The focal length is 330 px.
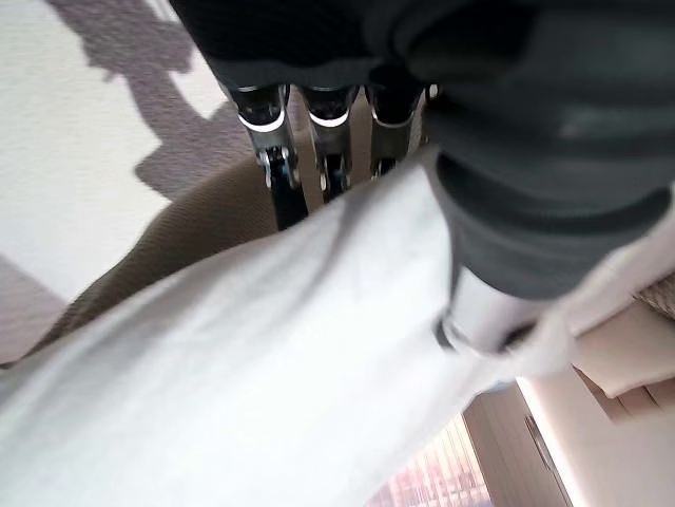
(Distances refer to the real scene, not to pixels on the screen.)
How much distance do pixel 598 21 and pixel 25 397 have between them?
0.140m

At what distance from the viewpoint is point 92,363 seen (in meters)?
0.087

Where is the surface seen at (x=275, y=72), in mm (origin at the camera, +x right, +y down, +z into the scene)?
(-15, -44, 72)

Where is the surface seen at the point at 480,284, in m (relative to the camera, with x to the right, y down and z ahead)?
(0.036, 0.003, 0.089)

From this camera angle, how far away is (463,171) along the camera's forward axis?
0.234 feet

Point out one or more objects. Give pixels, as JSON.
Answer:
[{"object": "duvet", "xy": [265, 370]}]

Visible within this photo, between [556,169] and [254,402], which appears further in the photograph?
[254,402]

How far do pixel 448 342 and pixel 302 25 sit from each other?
9.3 centimetres

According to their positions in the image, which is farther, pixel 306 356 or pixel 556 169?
pixel 306 356

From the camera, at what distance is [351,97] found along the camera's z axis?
0.331 feet

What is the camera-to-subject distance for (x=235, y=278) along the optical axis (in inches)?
3.58

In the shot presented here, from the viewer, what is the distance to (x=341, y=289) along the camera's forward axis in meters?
0.090

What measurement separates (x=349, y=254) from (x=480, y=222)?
0.110 feet

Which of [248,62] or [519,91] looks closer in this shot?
[519,91]

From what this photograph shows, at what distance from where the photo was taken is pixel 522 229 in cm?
6.8

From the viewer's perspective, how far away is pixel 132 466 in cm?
9.2

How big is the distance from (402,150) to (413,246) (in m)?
0.051

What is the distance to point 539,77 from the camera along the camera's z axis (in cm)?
4.8
